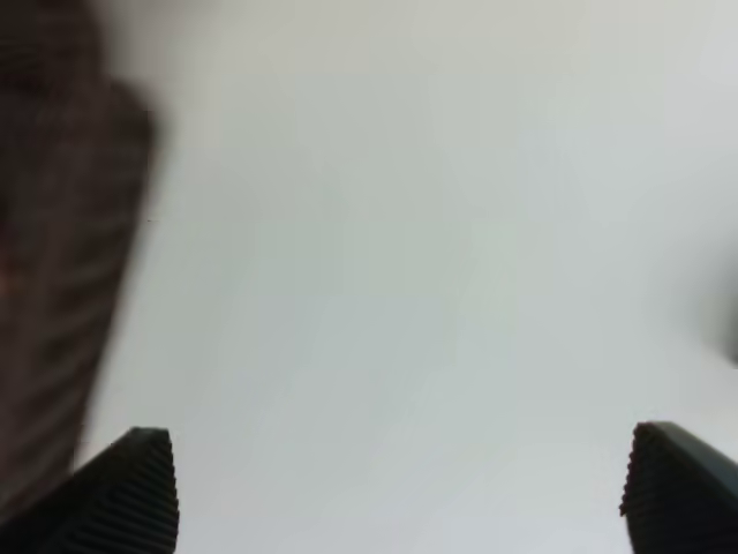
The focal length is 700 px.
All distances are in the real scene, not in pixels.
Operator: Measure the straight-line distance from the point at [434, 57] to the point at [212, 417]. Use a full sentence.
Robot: From the point at [434, 57] to the point at [212, 417] it is 18.8 cm.
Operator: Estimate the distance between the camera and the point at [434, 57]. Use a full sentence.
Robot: The point at [434, 57] has a depth from the camera of 28.9 cm.
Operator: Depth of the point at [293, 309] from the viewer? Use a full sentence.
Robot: The z-distance from the camera to the point at [293, 309] is 31.2 cm.
